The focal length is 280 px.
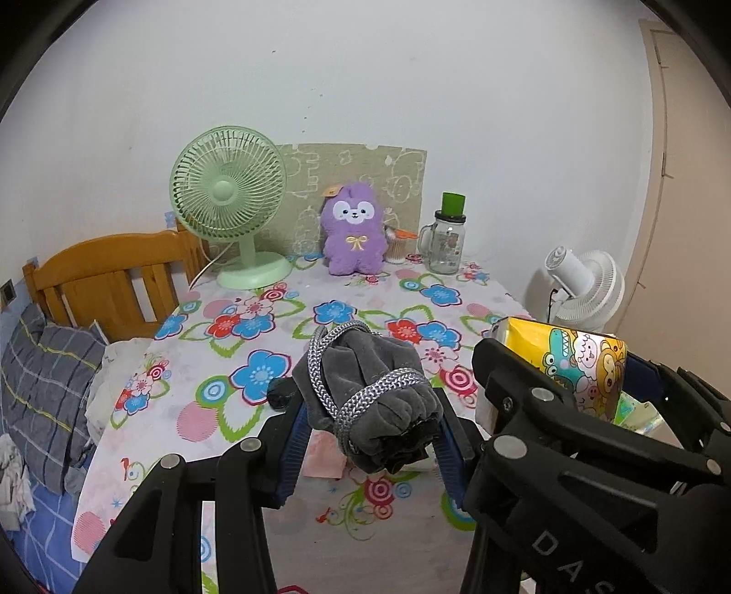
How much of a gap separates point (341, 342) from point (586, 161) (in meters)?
1.067

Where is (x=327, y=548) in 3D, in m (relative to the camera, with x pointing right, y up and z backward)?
(-0.034, -0.193, -0.176)

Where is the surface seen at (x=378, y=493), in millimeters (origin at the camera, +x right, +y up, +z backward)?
(9, -162, -225)

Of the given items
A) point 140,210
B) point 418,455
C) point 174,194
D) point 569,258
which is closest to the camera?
point 418,455

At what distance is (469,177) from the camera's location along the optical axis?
65.5 cm

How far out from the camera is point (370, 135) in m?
0.569

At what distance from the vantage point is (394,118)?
1.805 feet

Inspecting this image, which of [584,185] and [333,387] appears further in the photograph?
[584,185]

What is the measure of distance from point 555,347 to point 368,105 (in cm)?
67.4

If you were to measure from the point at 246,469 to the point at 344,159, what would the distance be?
0.681m

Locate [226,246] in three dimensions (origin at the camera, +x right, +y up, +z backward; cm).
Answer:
(-37.6, 19.4, -66.3)

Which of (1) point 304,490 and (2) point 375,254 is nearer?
(1) point 304,490

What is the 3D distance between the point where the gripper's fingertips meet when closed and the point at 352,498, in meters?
0.158

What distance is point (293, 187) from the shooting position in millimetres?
614

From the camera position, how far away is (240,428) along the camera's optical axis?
0.273m

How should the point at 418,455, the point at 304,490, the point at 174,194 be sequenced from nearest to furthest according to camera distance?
1. the point at 418,455
2. the point at 304,490
3. the point at 174,194

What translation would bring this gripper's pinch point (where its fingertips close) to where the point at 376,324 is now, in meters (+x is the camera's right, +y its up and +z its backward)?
(0.013, 0.027, -0.323)

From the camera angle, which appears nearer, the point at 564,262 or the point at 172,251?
the point at 172,251

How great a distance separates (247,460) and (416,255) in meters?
0.719

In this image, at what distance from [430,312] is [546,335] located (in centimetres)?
39.8

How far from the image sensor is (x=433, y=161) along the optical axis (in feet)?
2.049

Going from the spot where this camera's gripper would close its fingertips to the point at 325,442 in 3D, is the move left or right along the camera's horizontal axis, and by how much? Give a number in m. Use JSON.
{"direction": "left", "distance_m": 0.042}

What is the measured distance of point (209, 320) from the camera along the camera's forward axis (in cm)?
43.8

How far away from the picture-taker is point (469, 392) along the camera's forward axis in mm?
337

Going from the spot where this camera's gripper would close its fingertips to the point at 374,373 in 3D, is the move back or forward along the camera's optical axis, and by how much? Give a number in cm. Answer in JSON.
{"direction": "back", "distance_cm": 3.1}

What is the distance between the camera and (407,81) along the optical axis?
1.622ft

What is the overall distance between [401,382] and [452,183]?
28.16 inches
